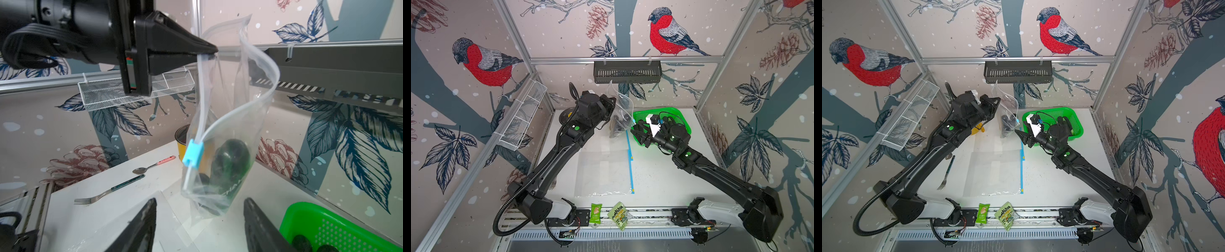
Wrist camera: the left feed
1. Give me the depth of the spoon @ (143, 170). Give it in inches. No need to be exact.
approximately 23 inches
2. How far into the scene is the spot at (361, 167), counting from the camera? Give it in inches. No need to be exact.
approximately 15 inches
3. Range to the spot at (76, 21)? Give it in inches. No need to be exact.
approximately 4 inches
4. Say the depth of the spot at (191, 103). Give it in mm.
approximately 855 millimetres
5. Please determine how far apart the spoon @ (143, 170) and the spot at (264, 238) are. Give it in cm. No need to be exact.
approximately 61 centimetres
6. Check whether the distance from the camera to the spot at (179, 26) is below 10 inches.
yes
